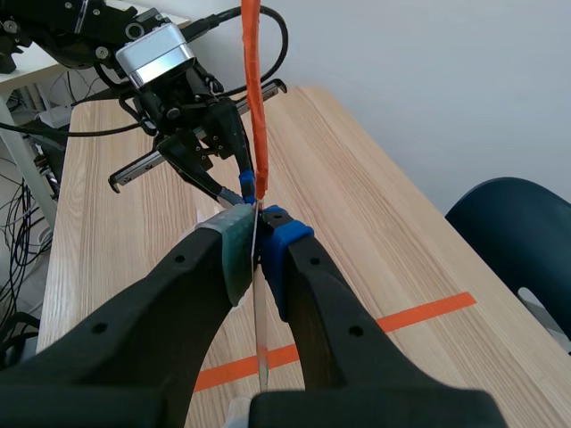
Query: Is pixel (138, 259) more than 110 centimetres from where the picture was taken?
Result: no
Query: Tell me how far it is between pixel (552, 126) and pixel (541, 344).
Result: Around 67.4 centimetres, point to point.
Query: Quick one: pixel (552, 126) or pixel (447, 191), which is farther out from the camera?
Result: The more distant is pixel (447, 191).
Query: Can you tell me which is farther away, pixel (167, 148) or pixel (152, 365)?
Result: Pixel (167, 148), it's more distant.
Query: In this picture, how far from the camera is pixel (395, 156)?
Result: Looks like 111.1 centimetres.
